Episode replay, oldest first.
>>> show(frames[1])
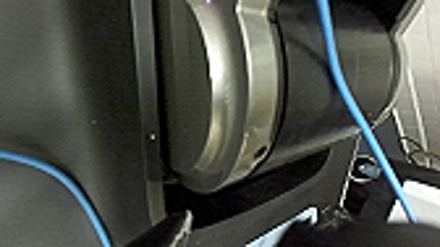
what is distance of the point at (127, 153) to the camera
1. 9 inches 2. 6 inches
2.

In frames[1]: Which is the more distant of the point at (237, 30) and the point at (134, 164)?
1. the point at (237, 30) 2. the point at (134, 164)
2.

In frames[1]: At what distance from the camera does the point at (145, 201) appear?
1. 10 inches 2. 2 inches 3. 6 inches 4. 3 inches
3.

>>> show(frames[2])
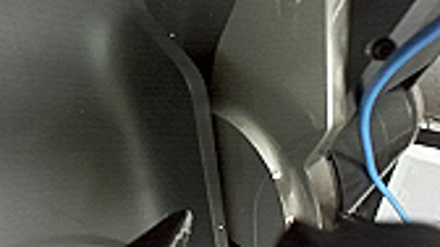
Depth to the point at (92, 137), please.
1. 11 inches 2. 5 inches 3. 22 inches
2.

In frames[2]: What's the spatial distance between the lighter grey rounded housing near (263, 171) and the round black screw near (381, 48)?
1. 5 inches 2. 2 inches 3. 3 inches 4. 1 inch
3.

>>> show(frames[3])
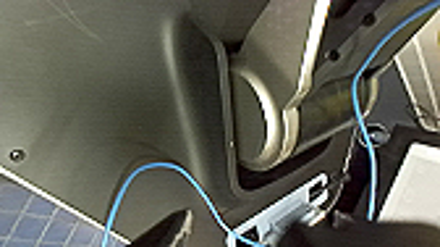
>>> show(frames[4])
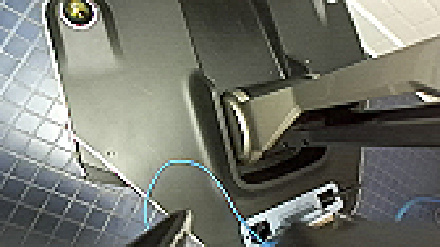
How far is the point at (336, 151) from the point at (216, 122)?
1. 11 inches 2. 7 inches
1.

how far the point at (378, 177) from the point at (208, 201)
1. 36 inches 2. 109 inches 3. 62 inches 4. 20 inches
1.

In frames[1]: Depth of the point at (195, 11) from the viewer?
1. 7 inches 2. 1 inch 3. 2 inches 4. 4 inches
4.

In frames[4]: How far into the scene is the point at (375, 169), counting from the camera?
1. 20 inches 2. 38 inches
2.

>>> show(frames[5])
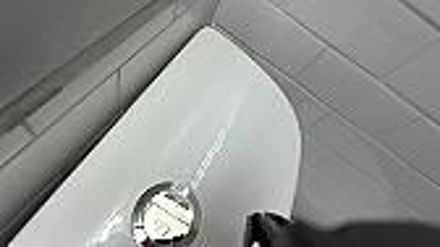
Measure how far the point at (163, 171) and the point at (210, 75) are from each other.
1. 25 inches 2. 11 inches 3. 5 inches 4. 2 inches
3.

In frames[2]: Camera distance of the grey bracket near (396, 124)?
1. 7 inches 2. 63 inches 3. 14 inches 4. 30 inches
1.

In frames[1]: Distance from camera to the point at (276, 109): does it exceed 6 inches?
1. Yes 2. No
2.

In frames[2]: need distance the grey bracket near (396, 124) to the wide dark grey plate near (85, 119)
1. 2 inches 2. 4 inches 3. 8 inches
3.

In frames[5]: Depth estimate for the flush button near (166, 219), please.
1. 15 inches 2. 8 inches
2.

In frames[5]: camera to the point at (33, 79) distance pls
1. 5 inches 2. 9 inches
1.

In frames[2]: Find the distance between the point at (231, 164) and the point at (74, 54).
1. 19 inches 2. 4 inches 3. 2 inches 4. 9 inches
2.

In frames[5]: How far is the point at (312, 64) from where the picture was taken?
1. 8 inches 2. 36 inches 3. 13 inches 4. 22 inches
3.

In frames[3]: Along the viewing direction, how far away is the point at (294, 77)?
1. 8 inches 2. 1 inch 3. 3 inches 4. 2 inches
1.

